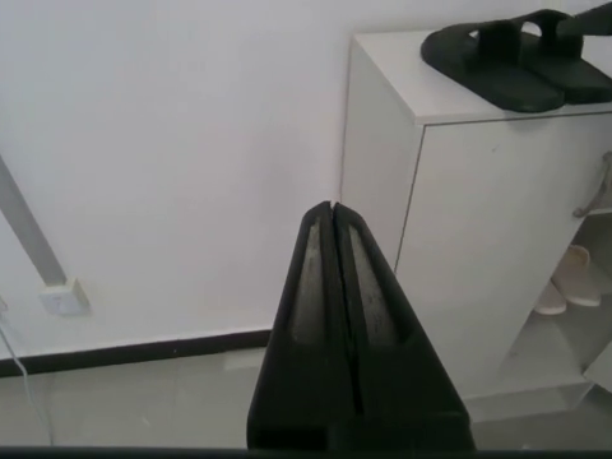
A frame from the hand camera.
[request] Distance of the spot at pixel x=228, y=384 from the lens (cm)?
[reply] Approx. 79.2 centimeters
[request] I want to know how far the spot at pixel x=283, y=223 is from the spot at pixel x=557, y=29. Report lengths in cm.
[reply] Approx. 42.2 centimeters
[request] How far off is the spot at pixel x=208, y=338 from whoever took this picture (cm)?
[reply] Approx. 79.6 centimeters
